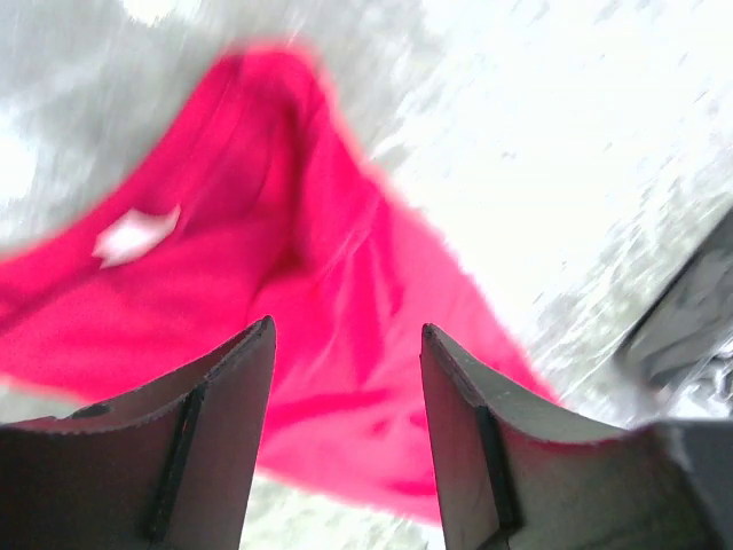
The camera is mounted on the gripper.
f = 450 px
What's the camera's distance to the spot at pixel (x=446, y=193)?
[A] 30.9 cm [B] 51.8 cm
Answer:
A
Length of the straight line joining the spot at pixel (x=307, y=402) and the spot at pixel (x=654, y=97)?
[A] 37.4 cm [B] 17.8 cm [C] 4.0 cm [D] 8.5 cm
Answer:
A
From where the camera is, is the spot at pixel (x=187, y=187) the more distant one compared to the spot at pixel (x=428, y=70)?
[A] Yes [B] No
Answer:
B
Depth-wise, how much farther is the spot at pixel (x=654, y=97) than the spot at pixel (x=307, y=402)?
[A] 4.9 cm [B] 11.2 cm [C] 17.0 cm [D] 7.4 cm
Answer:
A
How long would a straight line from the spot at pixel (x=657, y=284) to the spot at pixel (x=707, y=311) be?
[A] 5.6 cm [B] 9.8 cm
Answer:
A
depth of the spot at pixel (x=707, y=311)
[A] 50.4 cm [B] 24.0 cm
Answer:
A
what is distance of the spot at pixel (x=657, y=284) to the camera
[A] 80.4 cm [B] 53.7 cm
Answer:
B
